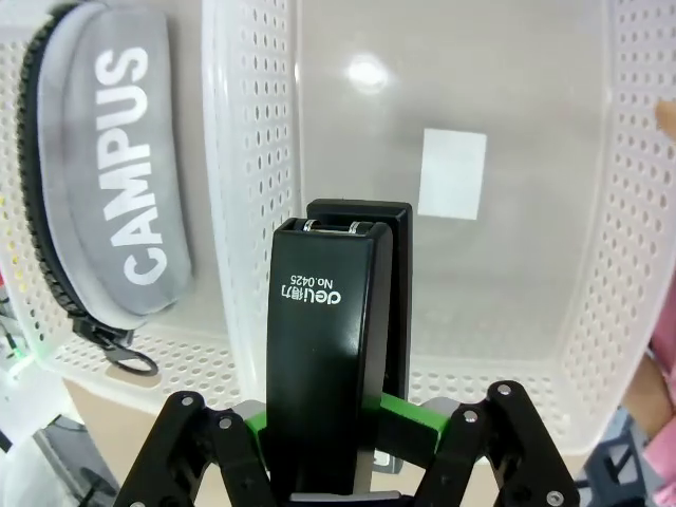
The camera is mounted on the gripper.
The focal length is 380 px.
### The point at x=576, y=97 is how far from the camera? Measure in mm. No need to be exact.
173 millimeters

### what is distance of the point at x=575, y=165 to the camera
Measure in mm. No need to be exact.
188 millimeters

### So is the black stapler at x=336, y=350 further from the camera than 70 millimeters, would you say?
yes

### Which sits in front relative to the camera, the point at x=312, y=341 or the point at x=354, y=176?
the point at x=312, y=341

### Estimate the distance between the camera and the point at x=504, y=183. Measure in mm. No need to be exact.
202 millimeters

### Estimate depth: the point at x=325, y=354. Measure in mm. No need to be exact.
88 millimeters

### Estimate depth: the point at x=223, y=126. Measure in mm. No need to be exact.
145 millimeters

